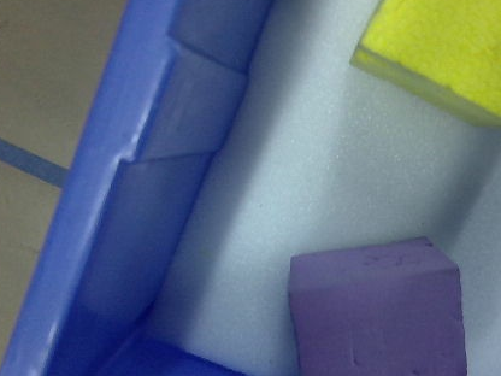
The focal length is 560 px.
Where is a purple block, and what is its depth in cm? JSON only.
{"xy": [375, 309], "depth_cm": 18.6}
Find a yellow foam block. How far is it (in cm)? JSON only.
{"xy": [469, 30], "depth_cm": 16.6}
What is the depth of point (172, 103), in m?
0.15
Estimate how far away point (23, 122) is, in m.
0.27
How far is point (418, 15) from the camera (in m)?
0.17
